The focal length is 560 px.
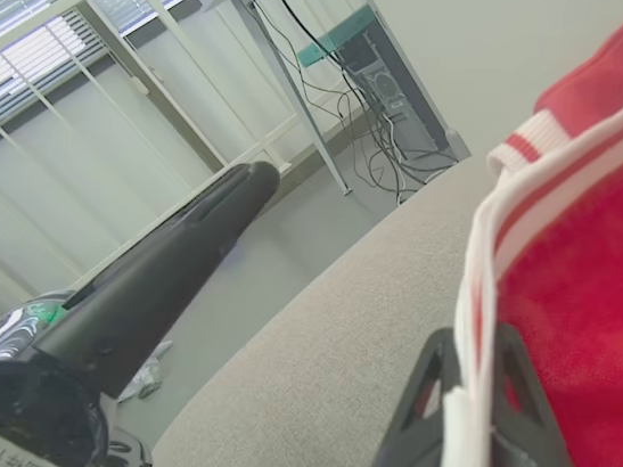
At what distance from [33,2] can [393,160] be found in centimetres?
143.3

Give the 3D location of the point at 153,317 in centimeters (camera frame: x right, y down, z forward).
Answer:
(-5.7, 3.2, 23.2)

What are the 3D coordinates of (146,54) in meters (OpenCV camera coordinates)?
(-0.584, -0.656, 2.299)

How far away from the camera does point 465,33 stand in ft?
2.926

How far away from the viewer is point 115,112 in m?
2.344

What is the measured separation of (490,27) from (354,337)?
2.048 feet

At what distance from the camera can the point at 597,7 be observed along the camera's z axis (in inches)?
25.99

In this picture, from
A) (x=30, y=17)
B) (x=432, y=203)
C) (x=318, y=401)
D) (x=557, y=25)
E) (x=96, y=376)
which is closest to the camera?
(x=96, y=376)

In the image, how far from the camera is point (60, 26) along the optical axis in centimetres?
226.4

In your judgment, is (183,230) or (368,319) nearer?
(183,230)

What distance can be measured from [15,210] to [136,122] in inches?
20.61

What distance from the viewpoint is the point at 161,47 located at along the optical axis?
2.301 meters

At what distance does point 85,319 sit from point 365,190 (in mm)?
1636

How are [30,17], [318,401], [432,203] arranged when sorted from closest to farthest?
[318,401] → [432,203] → [30,17]

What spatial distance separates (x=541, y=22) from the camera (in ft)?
2.465

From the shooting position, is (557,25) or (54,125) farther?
(54,125)

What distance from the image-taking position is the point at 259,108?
2397 mm

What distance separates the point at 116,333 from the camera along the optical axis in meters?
0.229

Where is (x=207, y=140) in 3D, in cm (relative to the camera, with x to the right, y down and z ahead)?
(-38.6, -36.0, 239.2)

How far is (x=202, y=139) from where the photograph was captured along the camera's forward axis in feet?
7.813

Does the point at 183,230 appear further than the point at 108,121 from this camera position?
No

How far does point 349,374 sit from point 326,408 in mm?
27

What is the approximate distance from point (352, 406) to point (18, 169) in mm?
2271
